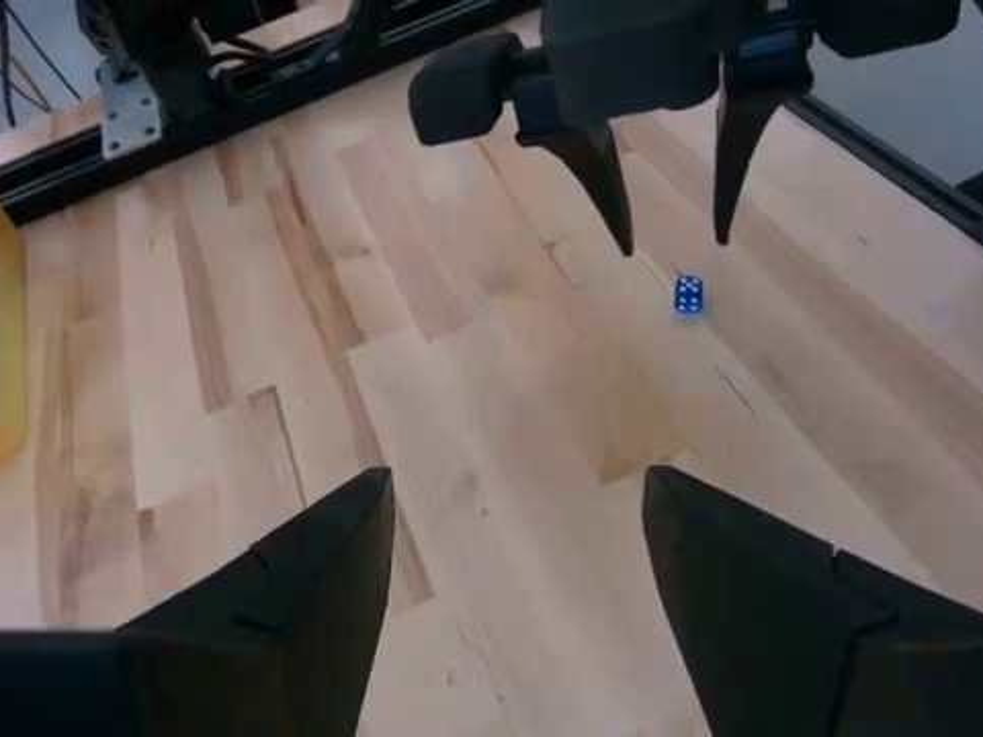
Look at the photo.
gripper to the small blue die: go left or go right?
right
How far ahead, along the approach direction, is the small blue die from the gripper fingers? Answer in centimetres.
around 23.8 cm
